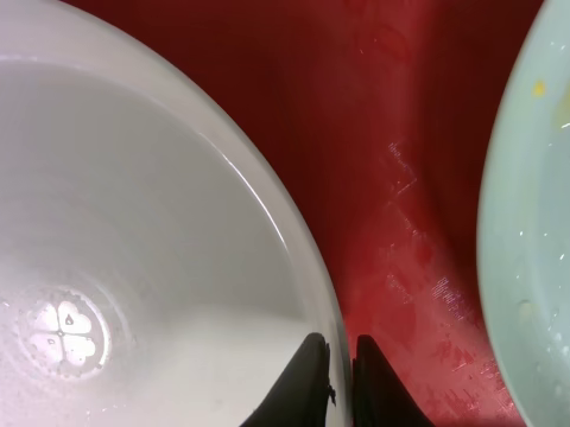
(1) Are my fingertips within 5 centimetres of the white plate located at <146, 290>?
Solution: No.
